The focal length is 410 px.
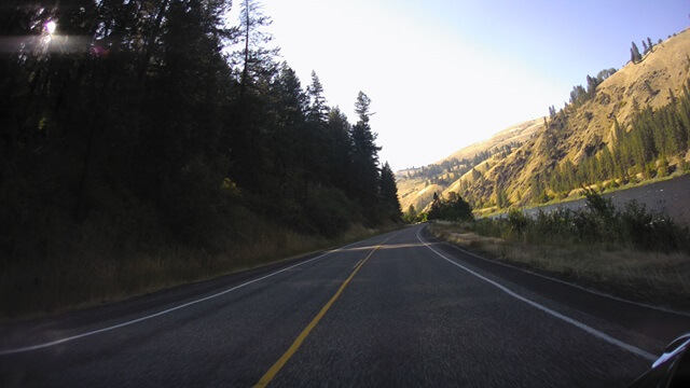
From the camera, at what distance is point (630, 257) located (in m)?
11.4

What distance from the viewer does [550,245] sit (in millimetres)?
17812

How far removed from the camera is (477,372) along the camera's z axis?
4.20 meters

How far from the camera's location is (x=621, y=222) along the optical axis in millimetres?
15320

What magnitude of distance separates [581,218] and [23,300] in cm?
2094

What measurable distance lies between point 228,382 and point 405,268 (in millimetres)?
10625

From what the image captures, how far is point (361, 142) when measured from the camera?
78688 millimetres

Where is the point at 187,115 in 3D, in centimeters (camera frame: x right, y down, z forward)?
(-827, -410, 2156)

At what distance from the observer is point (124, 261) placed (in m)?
15.5

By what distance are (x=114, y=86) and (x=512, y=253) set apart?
721 inches

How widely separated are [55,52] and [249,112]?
1716 centimetres

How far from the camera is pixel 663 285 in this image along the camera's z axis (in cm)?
761

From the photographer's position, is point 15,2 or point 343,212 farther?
point 343,212

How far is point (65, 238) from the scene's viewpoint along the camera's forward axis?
14852 millimetres

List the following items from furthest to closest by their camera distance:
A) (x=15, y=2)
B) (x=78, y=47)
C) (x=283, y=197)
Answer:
(x=283, y=197) → (x=78, y=47) → (x=15, y=2)

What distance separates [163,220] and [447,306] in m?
16.6

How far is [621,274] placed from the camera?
903 cm

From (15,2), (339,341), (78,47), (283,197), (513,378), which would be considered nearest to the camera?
(513,378)

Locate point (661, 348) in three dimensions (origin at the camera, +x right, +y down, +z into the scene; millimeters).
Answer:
(3472, 1697, 4516)

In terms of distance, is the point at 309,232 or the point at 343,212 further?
the point at 343,212

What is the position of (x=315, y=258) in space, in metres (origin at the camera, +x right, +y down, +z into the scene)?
(-1.68, 3.63, 23.27)

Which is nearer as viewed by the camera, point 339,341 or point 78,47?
point 339,341

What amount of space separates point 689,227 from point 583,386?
42.9 feet
